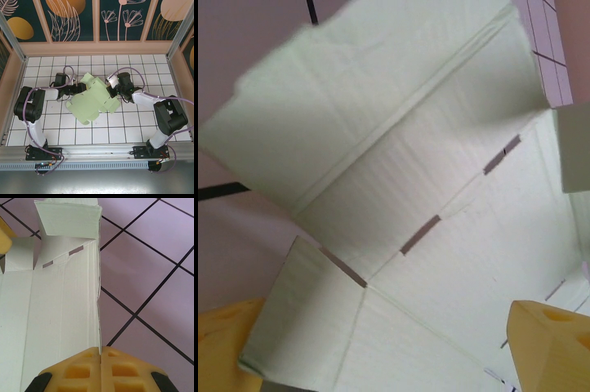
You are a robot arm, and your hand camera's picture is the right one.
**Question:** What left/right and up/down correction puts the paper box at pixel (412, 188) dead ahead of the jaws (mm)? Positive means right and down.
**Answer:** [7, -26]

**Question:** How far must the jaws travel forward to reach the level of the paper box at pixel (412, 188) (mm)?
**Answer:** 32

